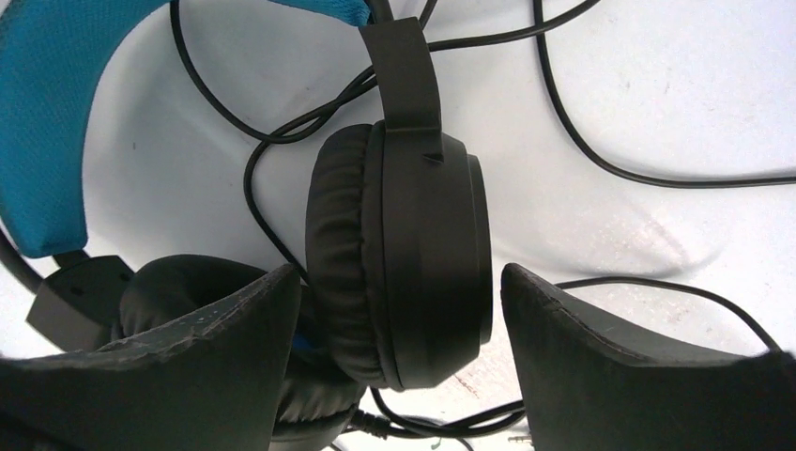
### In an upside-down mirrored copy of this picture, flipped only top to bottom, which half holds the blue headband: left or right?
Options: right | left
left

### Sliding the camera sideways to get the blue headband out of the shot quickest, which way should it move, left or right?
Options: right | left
right

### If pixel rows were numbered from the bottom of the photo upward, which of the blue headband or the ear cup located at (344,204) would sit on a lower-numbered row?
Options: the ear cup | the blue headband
the ear cup

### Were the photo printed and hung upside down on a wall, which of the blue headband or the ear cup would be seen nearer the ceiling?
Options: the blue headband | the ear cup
the ear cup

